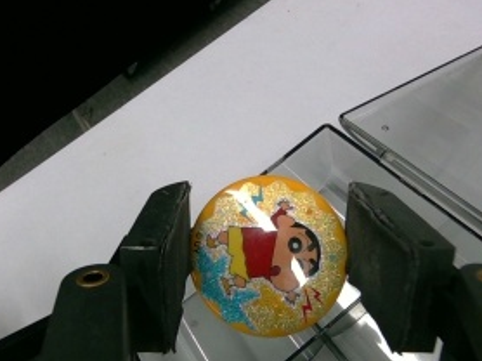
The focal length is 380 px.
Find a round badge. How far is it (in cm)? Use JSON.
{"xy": [269, 252], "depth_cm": 8.9}
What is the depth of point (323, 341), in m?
0.16
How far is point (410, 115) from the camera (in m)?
0.20
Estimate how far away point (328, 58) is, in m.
0.25
